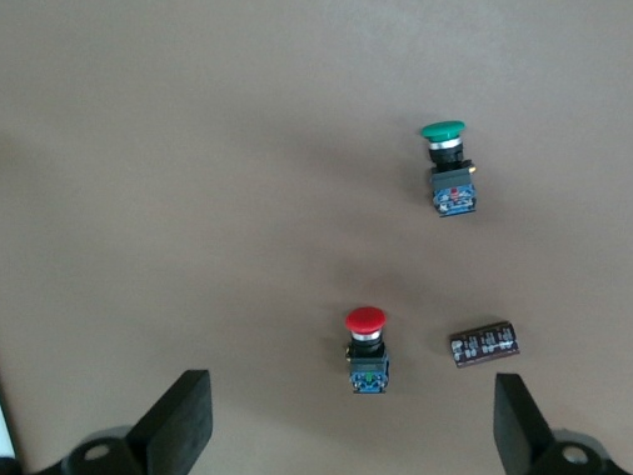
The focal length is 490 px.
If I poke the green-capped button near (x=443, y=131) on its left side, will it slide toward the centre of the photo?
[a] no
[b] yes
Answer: a
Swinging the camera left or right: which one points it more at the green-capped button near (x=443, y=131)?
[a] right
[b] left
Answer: a
